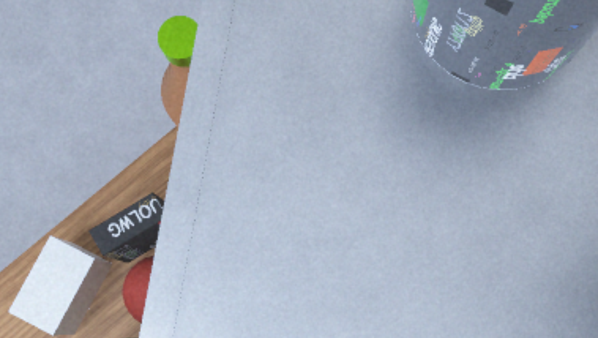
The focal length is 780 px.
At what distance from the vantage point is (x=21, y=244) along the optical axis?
1.686 metres

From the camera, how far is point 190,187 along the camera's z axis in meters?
0.315

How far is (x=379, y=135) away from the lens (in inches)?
12.46

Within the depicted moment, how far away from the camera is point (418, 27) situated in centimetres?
31.2

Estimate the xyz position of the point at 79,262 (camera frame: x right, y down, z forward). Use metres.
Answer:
(-0.210, 0.090, 0.745)

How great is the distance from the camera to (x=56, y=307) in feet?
2.418

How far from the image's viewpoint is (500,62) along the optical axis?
28.4cm

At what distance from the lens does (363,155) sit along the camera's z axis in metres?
0.315

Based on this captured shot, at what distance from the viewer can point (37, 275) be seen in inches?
29.29

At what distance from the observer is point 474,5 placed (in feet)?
0.831
